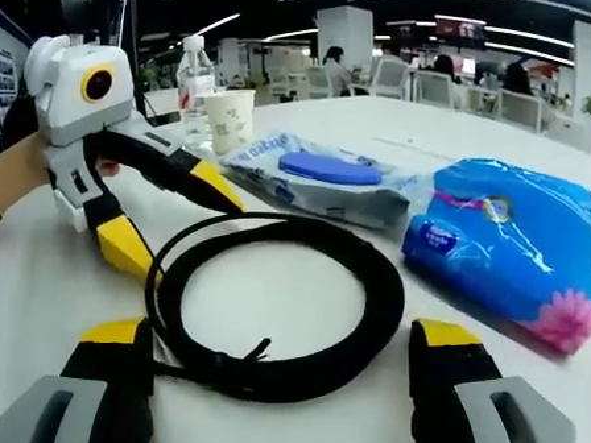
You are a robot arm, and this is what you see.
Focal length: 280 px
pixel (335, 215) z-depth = 22.0 centimeters
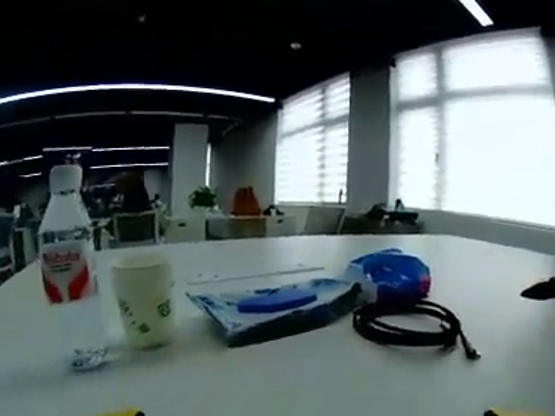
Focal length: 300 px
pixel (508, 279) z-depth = 52.8 centimeters
